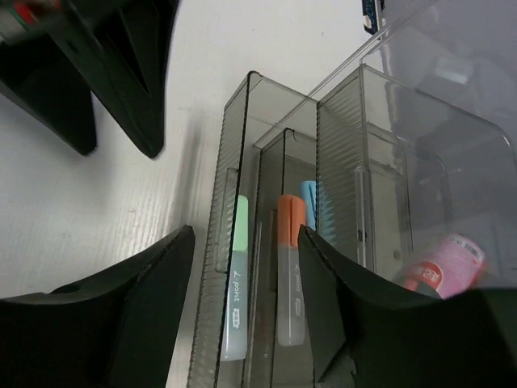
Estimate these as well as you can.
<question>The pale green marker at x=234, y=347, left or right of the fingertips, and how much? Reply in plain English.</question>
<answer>Estimate: 1.0 cm to the left.</answer>
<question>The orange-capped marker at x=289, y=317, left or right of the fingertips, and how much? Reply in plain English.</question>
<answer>Estimate: 2.9 cm to the right.</answer>
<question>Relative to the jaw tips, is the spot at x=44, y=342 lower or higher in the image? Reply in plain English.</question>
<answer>The spot at x=44, y=342 is lower in the image.</answer>
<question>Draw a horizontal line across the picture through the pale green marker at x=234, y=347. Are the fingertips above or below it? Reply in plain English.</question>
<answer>In the picture, the fingertips are above the pale green marker at x=234, y=347.</answer>
